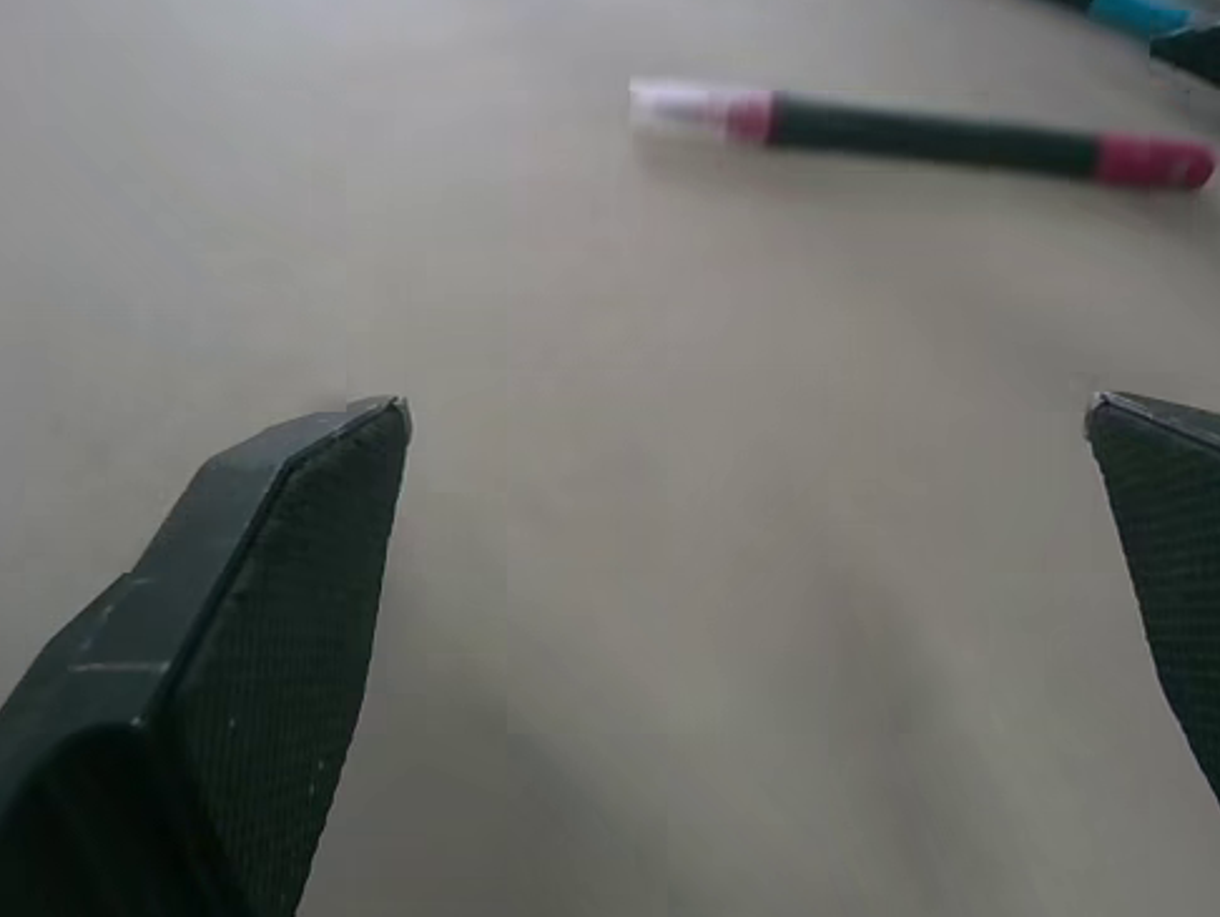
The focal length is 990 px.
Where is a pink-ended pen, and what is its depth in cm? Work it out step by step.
Position in the image: (731, 114)
Edge pixels: (634, 103), (1212, 168)
Apparent size = sqrt((1212 - 634)^2 + (168 - 103)^2) = 582 px
Real size ≈ 13.3 cm
Depth = focal length * real size / apparent size = 990 * 13.3 / 582 = 22.6 cm
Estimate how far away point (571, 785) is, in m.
0.112
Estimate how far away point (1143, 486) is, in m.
0.091
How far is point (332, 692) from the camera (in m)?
0.077
